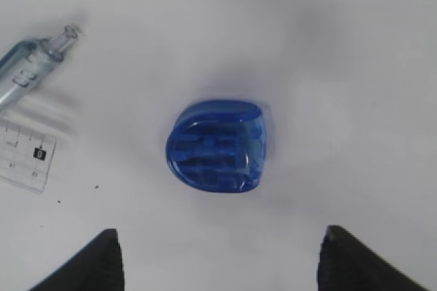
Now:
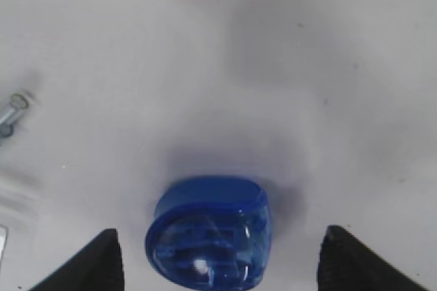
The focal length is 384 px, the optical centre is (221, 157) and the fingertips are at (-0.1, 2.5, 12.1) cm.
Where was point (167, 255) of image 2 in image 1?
[183, 159]
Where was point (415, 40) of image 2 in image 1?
out of view
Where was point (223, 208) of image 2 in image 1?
[227, 117]
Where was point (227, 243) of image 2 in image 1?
[230, 149]
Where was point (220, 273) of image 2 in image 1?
[225, 175]
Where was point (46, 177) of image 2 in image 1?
[86, 101]
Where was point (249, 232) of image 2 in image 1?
[247, 140]
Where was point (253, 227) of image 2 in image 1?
[250, 136]
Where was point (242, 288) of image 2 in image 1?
[243, 189]
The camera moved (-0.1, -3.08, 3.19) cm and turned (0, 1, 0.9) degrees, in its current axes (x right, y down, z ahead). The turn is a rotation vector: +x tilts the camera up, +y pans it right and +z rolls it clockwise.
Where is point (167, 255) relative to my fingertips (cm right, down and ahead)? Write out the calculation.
Same point in image 1: (183, 159)
Lens distortion: small
With the camera's turn undone = (183, 159) rotated by (0, -1, -0.9) degrees = (176, 160)
Disparity in y = 160 - 255 = -95 px
Pixels from centre = 160 - 157 = 3 px
Depth = (focal length × move down - pixels from centre × move ahead) / disparity = (384 × (-3.08) - 3 × 3.19) / (-95) = (-1182.72 - 9.57) / (-95) = -1192.29 / (-95) = 12.6 cm
Right of the camera = (x - centre x) × depth / focal length = (167 - 221) × 12.6 / 384 = -1.8 cm
Down from the camera = (y - centre y) × depth / focal length = (255 - 157) × 12.6 / 384 = 3.2 cm
Offset = (right, down, depth) - fingertips = (-1.8, 3.2, 12.6) - (-0.1, 2.5, 12.1) = (-1.7, 0.7, 0.5) cm
Would the fingertips close on that exact spot? yes
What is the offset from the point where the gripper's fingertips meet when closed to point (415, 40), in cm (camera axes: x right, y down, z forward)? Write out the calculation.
Same point in image 1: out of view, so can't triangulate
Depth by eye ≈ 10.8 cm
Right of the camera = (x - centre x) × depth / focal length = (415 - 221) × 10.8 / 384 = 5.5 cm
Down from the camera = (y - centre y) × depth / focal length = (40 - 157) × 10.8 / 384 = -3.3 cm
Offset = (right, down, depth) - fingertips = (5.5, -3.3, 10.8) - (-0.1, 2.5, 12.1) = (5.6, -5.8, -1.3) cm
Would the fingertips close on that exact spot? no
